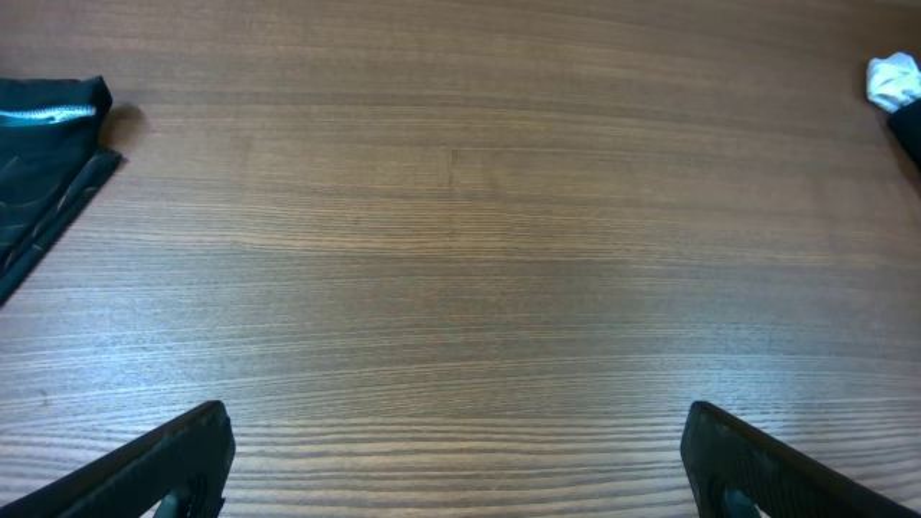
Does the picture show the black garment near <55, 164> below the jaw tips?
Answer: no
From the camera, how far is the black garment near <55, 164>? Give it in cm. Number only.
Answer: 31.5
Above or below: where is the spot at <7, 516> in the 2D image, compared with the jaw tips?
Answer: below
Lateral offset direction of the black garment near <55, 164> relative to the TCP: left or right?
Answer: left
